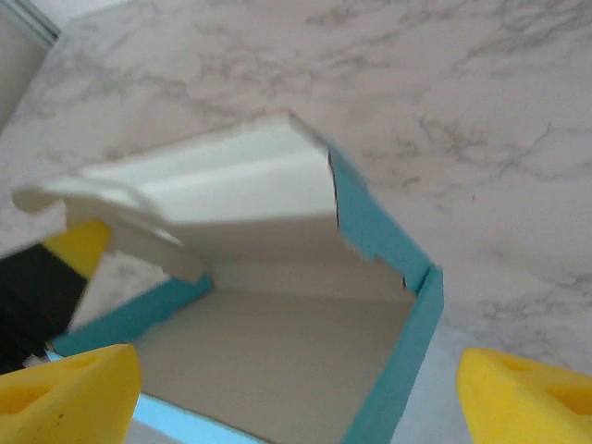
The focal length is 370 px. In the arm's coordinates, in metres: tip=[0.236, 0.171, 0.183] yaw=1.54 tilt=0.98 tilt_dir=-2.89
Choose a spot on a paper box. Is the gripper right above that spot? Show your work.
Paper box: pixel (299, 346)
Spot straight below the gripper: (367, 389)
Gap right in the picture ≈ -0.040 m
Gap up in the picture ≈ 0.024 m
Picture right, in the arm's axes = (cos(yaw), sin(yaw)) = (cos(1.54), sin(1.54)) = (0.031, 1.000)
Picture up, in the arm's axes = (-sin(yaw), cos(yaw)) = (-1.000, 0.031)
Move = gap right × picture right + gap up × picture up = -0.040 × (0.031, 1.000) + 0.024 × (-1.000, 0.031) = (-0.025, -0.039) m
New position = tip + move = (0.236, 0.171) + (-0.025, -0.039) = (0.211, 0.132) m
Distance to move = √((-0.025)² + (-0.039)²) = 0.046 m
Lined up (within 0.02 m)? 0.046 ≥ 0.02, so no
